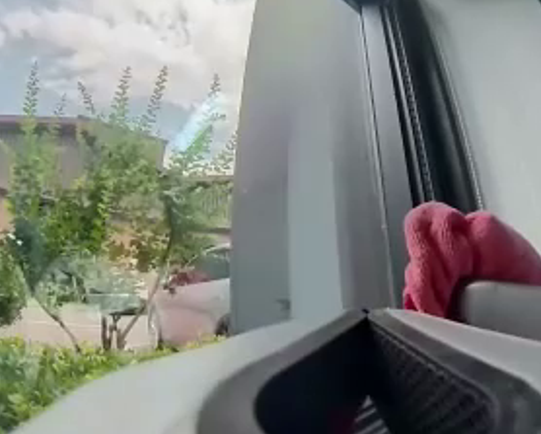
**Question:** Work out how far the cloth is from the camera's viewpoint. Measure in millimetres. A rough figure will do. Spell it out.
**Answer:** One hundred sixteen millimetres.

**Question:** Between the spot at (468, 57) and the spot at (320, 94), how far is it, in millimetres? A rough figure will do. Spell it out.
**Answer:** Four hundred twenty-seven millimetres.

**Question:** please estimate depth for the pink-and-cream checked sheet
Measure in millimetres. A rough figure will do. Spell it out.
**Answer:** No pink-and-cream checked sheet in this image.

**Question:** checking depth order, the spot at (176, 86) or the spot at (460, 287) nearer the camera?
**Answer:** The spot at (460, 287).

